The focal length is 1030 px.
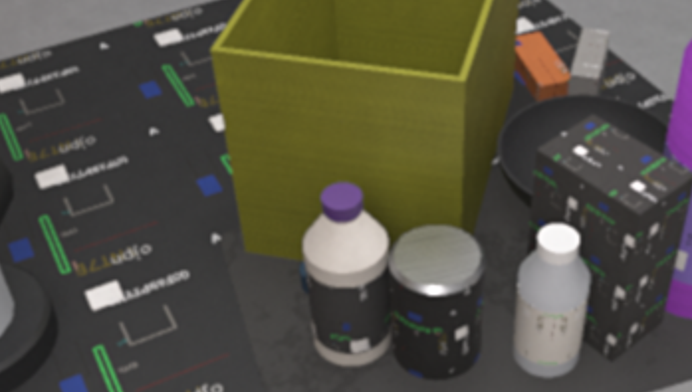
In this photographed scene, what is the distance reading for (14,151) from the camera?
108.5cm

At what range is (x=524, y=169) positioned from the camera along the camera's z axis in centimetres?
99.5

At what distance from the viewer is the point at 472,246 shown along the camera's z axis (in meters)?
0.784

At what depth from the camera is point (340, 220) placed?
0.761 m

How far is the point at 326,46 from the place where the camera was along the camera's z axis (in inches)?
43.04

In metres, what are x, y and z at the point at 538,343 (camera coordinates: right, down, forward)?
(0.151, 0.116, 0.800)

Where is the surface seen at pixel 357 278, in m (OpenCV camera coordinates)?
(0.010, 0.062, 0.778)

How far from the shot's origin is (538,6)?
48.90 inches

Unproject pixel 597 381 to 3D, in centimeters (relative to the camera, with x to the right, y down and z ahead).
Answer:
(20.3, 14.9, 81.7)

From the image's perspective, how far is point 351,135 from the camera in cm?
82.3

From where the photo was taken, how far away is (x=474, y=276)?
0.764 meters

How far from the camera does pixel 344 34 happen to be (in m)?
1.125
